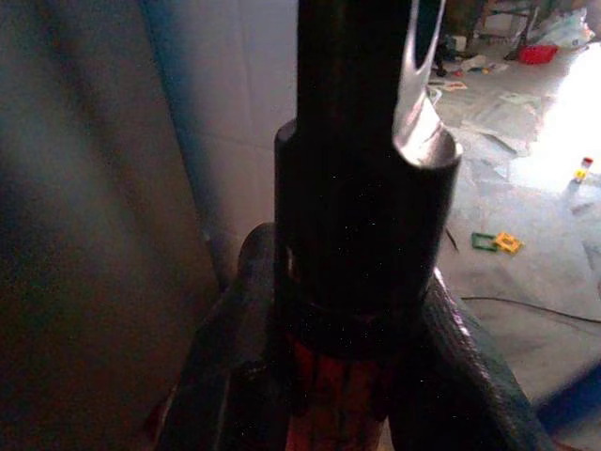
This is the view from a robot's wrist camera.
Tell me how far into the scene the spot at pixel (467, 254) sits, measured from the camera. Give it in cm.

around 109.6 cm

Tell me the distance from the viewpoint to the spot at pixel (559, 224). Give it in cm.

around 118.3 cm

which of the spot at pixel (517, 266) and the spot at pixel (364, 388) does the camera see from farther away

the spot at pixel (517, 266)

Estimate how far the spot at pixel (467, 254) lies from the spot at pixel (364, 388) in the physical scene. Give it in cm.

around 112.9 cm

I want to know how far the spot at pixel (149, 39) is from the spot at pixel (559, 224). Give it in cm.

around 122.9 cm

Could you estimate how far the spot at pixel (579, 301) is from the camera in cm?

around 95.7 cm

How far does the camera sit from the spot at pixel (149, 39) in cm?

around 53.6 cm

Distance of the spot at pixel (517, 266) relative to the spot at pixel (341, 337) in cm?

around 115.6 cm

